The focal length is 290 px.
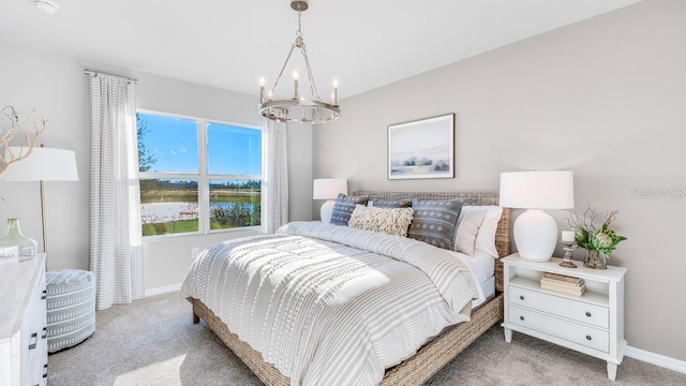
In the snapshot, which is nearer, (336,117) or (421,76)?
(336,117)

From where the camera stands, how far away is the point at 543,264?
87.2 inches

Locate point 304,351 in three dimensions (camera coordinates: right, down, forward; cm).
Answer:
(-18, 74, 138)

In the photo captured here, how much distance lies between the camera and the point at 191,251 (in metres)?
3.76

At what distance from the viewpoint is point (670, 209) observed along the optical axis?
2.02 meters

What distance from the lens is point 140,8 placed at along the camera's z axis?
2.18 meters

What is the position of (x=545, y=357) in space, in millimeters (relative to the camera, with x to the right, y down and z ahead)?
(1467, 1195, 2143)

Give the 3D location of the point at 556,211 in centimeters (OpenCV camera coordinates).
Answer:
(180, 16, 249)

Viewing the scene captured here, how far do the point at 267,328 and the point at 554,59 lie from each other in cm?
299

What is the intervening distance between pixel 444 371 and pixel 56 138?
401 centimetres

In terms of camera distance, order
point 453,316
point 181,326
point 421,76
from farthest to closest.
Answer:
point 421,76 → point 181,326 → point 453,316

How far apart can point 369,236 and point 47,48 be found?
3.49m

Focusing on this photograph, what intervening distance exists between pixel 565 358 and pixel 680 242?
43.2 inches

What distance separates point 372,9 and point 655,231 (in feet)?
8.42

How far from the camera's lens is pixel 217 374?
195 centimetres

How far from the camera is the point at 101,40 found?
2643 millimetres

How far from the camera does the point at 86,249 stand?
10.1 feet

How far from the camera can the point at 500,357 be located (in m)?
2.14

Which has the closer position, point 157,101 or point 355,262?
point 355,262

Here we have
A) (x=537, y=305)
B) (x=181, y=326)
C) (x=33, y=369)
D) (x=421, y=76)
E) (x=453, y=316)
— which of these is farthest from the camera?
(x=421, y=76)

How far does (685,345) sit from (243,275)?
2.99 meters

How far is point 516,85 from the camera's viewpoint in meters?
2.69

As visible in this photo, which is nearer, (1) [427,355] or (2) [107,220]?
(1) [427,355]
